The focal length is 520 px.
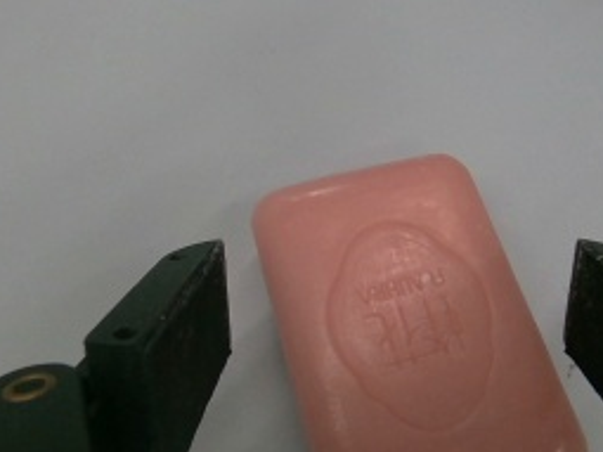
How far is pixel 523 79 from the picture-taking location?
161 mm

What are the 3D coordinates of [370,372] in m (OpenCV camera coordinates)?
(0.013, 0.029, 0.098)

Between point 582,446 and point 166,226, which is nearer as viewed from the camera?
point 582,446

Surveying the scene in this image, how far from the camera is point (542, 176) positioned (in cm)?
14.6

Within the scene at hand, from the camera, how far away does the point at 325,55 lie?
16.8 cm

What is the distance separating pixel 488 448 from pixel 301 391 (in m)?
0.037

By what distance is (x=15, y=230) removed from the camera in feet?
0.483

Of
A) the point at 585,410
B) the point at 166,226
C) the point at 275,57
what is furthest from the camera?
the point at 275,57

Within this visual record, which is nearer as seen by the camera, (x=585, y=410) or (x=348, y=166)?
(x=585, y=410)

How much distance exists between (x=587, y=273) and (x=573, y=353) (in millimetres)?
16

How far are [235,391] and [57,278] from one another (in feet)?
0.187

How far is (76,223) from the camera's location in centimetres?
14.7

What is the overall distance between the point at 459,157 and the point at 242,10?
8.9 centimetres

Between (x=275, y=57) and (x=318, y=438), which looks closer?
(x=318, y=438)

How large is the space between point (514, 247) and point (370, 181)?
0.051m

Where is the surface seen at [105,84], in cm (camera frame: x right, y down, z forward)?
(-6.1, -4.4, 16.7)

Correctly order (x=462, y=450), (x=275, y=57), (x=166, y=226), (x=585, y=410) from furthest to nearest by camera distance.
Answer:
(x=275, y=57) > (x=166, y=226) > (x=585, y=410) > (x=462, y=450)

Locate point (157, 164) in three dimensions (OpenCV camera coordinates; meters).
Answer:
(-0.042, -0.018, 0.154)

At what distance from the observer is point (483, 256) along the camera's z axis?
10.7 centimetres

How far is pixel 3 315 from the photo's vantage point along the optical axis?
0.137m

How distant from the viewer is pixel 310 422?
9.9cm

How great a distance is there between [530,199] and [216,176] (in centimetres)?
9.1

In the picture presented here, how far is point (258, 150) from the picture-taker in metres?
0.154
